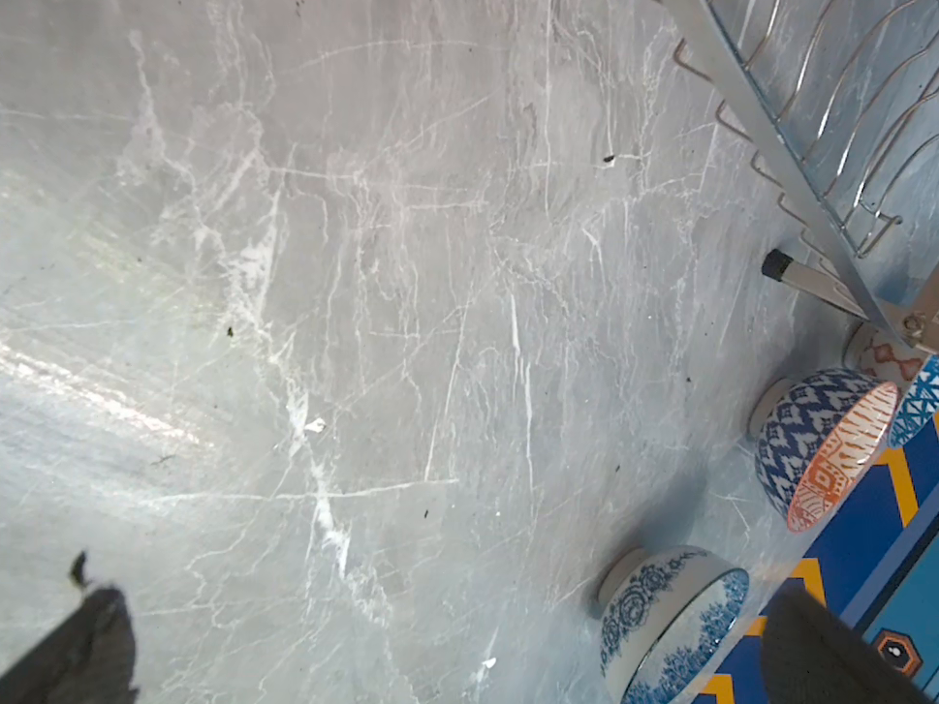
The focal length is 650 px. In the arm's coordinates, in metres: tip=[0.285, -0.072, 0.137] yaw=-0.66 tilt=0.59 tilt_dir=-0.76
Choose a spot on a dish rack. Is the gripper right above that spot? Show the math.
Dish rack: at (854, 70)
Spot straight below the gripper: (194, 249)
Gap right in the picture ≈ 0.347 m
Gap up in the picture ≈ -0.003 m
Picture right, in the arm's axes = (cos(yaw), sin(yaw)) = (cos(-0.66), sin(-0.66)) = (0.790, -0.613)
Picture up, in the arm's axes = (-sin(yaw), cos(yaw)) = (0.613, 0.790)
Move = gap right × picture right + gap up × picture up = 0.347 × (0.790, -0.613) + (-0.003) × (0.613, 0.790) = (0.272, -0.215) m
Target = tip + move = (0.285, -0.072) + (0.272, -0.215) = (0.557, -0.287) m
Distance to move = √(0.272² + (-0.215)²) = 0.347 m
Lined up (within 0.02 m)? 0.347 ≥ 0.02, so no
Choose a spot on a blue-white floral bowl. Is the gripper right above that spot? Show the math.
Blue-white floral bowl: at (672, 595)
Spot straight below the gripper: (194, 249)
Gap right in the picture ≈ 0.218 m
Gap up in the picture ≈ -0.271 m
Picture right, in the arm's axes = (cos(yaw), sin(yaw)) = (cos(-0.66), sin(-0.66)) = (0.790, -0.613)
Picture up, in the arm's axes = (-sin(yaw), cos(yaw)) = (0.613, 0.790)
Move = gap right × picture right + gap up × picture up = 0.218 × (0.790, -0.613) + (-0.271) × (0.613, 0.790) = (0.006, -0.348) m
Target = tip + move = (0.285, -0.072) + (0.006, -0.348) = (0.291, -0.420) m
Distance to move = √(0.006² + (-0.348)²) = 0.348 m
Lined up (within 0.02 m)? 0.348 ≥ 0.02, so no
